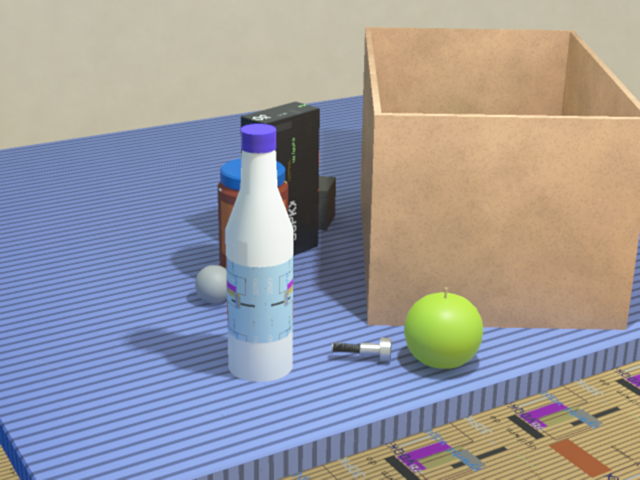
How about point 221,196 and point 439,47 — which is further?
point 439,47

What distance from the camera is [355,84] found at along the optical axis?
3.597 metres

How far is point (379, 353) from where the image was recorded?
1038mm

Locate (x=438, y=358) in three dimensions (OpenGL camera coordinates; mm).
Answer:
(108, -108, -1005)

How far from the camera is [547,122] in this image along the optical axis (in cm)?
102.7

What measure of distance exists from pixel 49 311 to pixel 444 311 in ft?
1.350

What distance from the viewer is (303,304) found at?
1.154 metres

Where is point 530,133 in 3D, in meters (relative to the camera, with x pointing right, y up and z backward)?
(0.197, 0.099, -1.031)

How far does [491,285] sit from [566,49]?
0.423 m

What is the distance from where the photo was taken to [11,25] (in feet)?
10.525

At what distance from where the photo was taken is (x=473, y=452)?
6.829ft

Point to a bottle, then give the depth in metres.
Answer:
[259, 266], 0.962 metres

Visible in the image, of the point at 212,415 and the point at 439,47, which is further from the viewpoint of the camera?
the point at 439,47

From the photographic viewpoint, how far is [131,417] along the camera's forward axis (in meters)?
0.950

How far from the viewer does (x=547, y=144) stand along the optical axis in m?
1.035

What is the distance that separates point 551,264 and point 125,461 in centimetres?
45.7

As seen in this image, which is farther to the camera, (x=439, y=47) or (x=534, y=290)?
(x=439, y=47)

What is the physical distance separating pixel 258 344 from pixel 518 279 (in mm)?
275
